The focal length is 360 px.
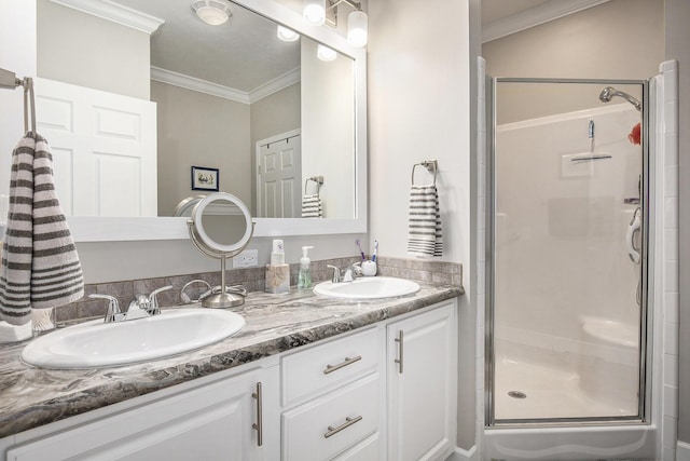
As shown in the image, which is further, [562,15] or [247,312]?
[562,15]

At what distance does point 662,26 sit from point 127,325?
313 centimetres

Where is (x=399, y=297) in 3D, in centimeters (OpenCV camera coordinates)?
(22, 27, 145)

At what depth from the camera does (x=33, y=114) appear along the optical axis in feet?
2.54

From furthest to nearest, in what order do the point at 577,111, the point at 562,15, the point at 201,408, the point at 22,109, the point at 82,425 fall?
the point at 562,15 → the point at 577,111 → the point at 22,109 → the point at 201,408 → the point at 82,425

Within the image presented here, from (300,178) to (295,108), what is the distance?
0.34 m

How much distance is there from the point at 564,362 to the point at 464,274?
103 centimetres

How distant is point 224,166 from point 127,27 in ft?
1.84

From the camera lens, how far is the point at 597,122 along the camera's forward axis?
203 centimetres

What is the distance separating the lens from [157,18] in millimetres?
1318

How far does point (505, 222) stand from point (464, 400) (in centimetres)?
101

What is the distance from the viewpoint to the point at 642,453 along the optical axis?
5.65 feet

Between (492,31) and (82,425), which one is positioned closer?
(82,425)

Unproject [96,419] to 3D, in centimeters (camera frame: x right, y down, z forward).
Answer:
(-47, 36, 68)

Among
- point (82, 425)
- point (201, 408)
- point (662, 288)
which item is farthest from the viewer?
point (662, 288)

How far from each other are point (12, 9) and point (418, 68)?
1559mm

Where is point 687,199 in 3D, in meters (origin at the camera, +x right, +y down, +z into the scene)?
(1.55, -0.14, 1.62)

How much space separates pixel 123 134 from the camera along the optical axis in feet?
3.97

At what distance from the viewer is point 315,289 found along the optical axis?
5.09ft

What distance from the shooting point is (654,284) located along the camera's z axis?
5.65 feet

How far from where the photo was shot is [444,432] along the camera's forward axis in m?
1.62

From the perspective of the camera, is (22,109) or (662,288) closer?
(22,109)

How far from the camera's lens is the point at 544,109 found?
86.7 inches
